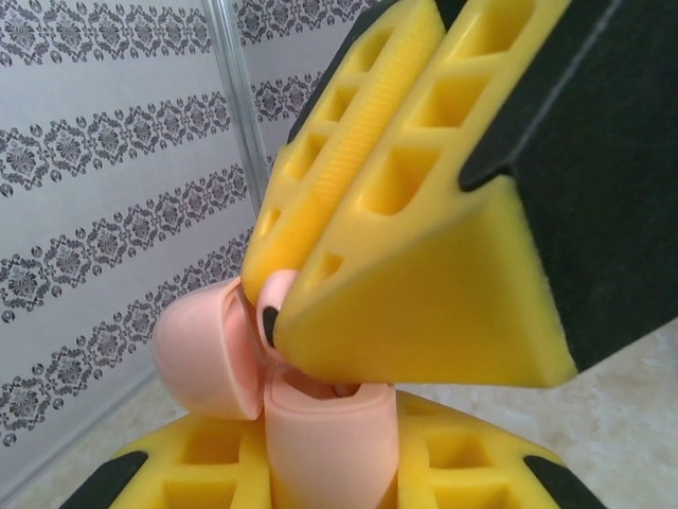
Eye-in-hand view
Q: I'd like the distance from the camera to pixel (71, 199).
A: Depth: 54.0 cm.
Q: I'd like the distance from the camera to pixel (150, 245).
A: Depth: 65.0 cm.
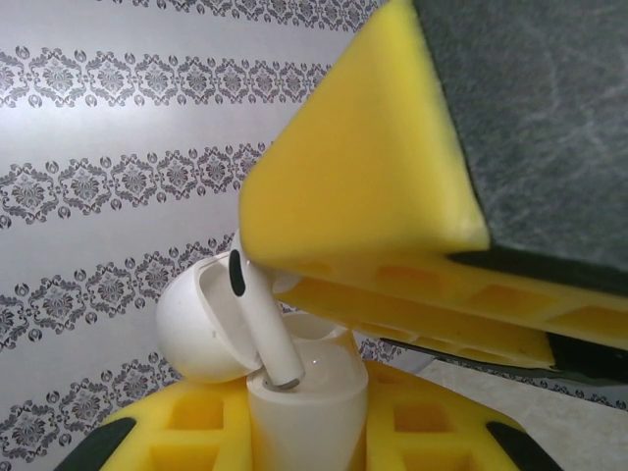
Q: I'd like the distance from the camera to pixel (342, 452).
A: Depth: 6.1 cm.
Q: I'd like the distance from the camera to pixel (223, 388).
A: Depth: 7.2 cm.
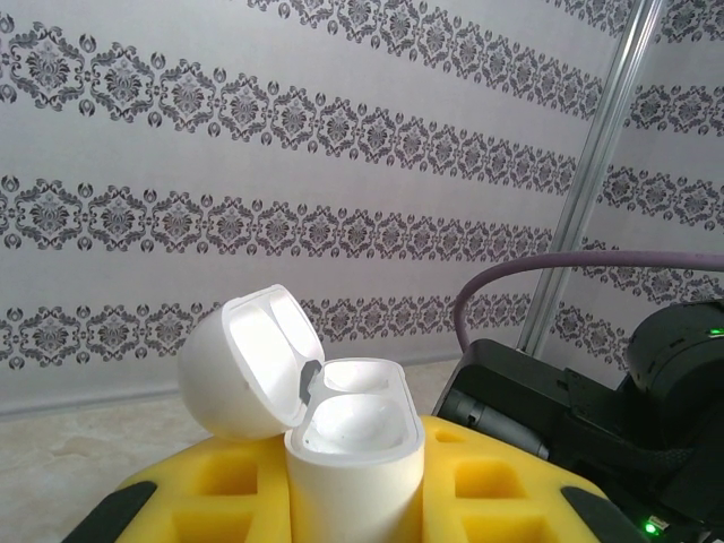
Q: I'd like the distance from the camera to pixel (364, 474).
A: Depth: 6.0 cm.
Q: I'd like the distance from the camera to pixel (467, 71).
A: Depth: 62.1 cm.
